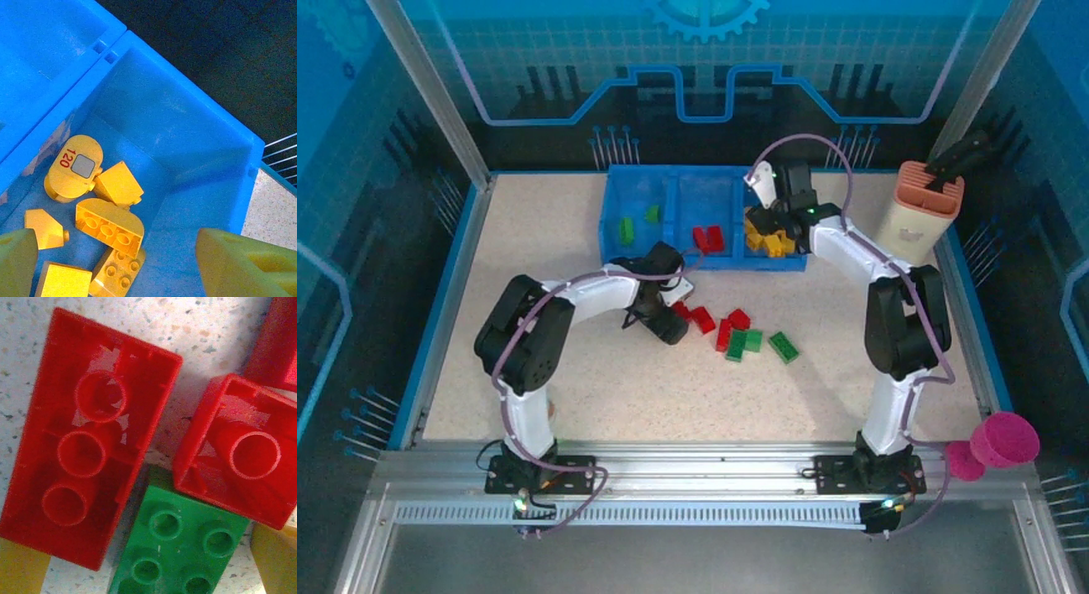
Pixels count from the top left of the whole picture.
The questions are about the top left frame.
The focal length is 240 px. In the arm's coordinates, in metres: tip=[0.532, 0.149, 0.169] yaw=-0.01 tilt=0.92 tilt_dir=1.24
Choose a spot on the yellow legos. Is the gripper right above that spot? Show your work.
Yellow legos: pixel (109, 226)
Where the gripper would land: (59, 247)
Error right in the image ~ 0.040 m
Error up in the image ~ 0.017 m
Image right, in the arm's axes = (cos(yaw), sin(yaw)) = (cos(-0.01), sin(-0.01)) = (1.000, -0.010)
Image up, in the arm's axes = (-sin(yaw), cos(yaw)) = (0.010, 1.000)
Move = error right * image right + error up * image up = 0.040 * (1.000, -0.010) + 0.017 * (0.010, 1.000) = (0.040, 0.017) m
New position = tip + move = (0.532, 0.149) + (0.040, 0.017) = (0.572, 0.166) m
Distance to move = sqrt(0.040**2 + 0.017**2) = 0.043 m
Lined up (within 0.02 m)? 0.043 >= 0.02, so no
